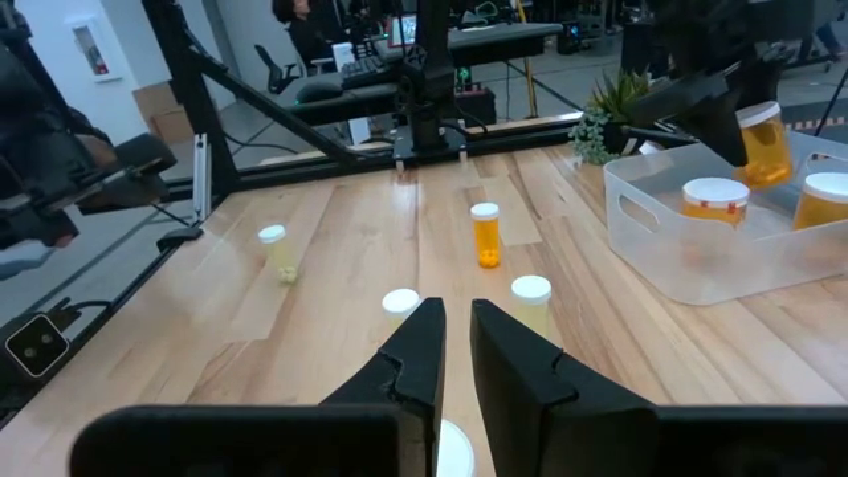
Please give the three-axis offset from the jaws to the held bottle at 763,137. 289 millimetres right, 9 millimetres up, 289 millimetres forward
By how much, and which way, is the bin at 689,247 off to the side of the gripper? 185 millimetres right
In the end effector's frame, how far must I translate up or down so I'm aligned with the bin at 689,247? 59 millimetres down
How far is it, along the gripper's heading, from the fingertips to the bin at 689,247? 198 millimetres
